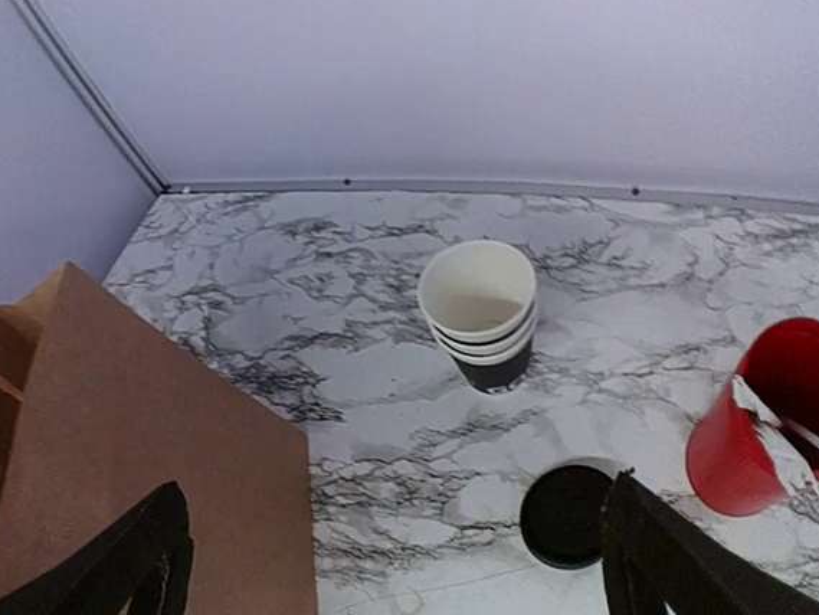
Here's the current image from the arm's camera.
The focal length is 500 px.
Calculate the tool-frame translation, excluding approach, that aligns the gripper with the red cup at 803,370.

Go 0.304 m right and 0.102 m down.

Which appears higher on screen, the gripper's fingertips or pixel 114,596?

In the picture, the gripper's fingertips appear higher than pixel 114,596.

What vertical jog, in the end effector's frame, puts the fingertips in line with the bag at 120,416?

Move 0.105 m down.

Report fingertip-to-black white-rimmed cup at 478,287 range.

Around 0.312 m, I'd say.

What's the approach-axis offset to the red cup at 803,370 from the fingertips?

It's 0.149 m.

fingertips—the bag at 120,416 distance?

Approximately 0.233 m.

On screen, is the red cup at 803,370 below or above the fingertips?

In the shot, the red cup at 803,370 is above the fingertips.

